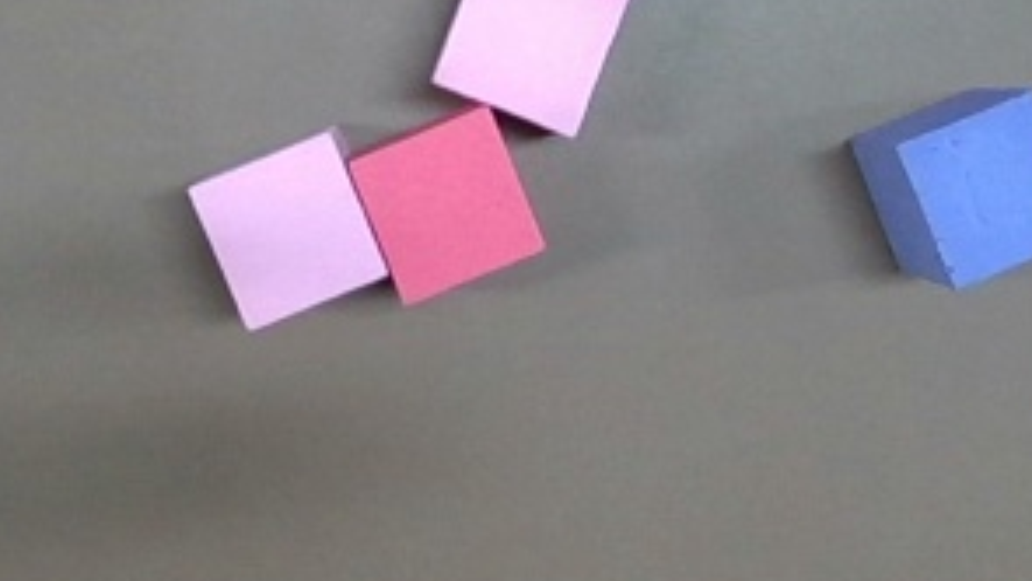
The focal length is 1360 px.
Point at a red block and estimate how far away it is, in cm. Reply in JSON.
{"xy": [442, 187], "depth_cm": 51.7}
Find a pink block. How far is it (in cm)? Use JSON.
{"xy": [540, 12], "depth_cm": 51.2}
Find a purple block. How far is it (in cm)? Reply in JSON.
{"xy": [970, 176], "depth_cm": 51.5}
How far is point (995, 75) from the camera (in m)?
0.573
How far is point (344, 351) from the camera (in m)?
0.584
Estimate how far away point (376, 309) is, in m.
0.582
